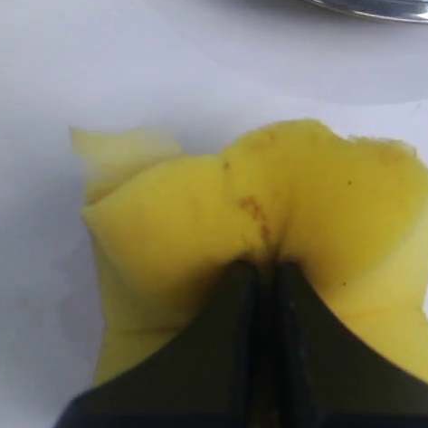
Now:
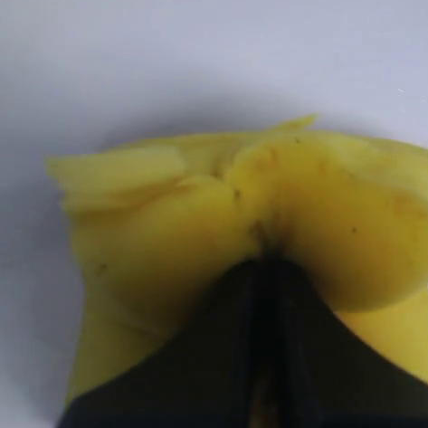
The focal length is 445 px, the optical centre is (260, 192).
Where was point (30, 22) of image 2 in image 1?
out of view
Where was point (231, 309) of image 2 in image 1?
on the gripper
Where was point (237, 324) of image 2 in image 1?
on the gripper
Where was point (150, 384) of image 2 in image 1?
on the gripper
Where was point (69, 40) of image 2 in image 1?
out of view
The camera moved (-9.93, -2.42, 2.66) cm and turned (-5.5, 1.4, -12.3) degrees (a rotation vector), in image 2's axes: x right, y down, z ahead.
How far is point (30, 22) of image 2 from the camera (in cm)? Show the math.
In image 1: out of view, so can't triangulate
Depth by eye ≈ 14.0 cm
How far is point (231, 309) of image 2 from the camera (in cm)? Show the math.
In image 1: it moves with the camera, so can't triangulate
Depth by eye ≈ 8.9 cm
